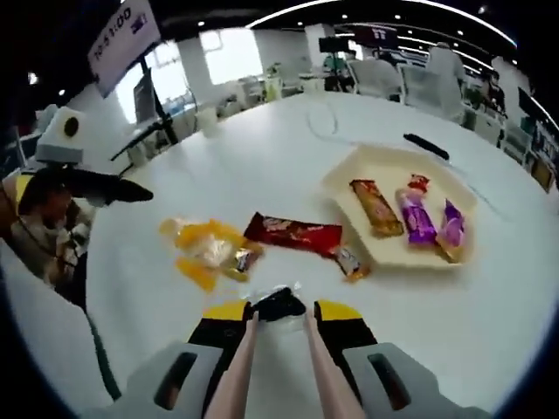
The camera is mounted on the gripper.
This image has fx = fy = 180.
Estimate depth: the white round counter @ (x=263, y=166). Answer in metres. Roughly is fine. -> 0.30 metres
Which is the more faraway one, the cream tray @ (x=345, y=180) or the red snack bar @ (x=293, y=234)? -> the cream tray
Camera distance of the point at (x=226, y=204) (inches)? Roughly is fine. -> 10 inches
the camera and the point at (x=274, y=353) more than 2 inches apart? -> yes
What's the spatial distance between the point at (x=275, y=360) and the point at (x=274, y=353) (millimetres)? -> 6 millimetres
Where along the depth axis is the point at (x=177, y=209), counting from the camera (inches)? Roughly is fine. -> 10 inches
